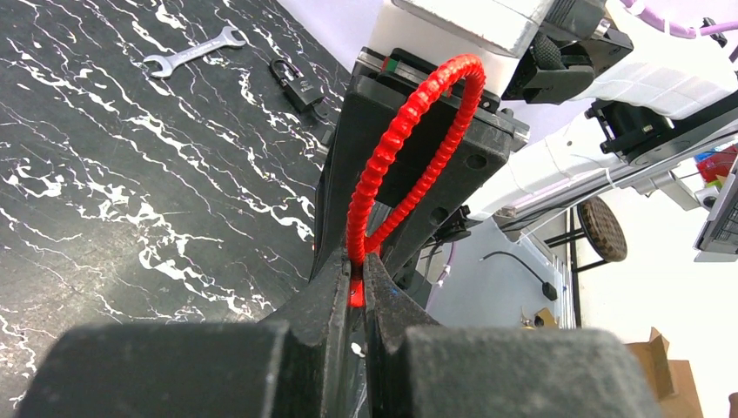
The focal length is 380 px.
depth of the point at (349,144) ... 15.7 cm
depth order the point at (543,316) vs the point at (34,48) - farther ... the point at (543,316)
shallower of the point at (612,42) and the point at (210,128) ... the point at (612,42)
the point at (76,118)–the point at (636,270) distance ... 291.3 cm
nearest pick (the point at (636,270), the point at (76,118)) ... the point at (76,118)
